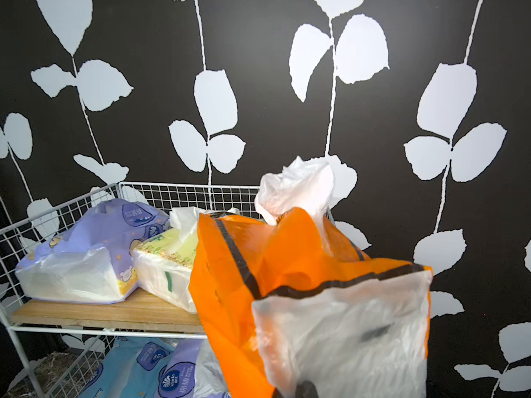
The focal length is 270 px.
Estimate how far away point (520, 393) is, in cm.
57.3
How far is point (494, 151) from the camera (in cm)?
40.4
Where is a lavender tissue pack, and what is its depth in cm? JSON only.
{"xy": [77, 267], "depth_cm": 23.4}
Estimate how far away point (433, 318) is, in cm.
53.8
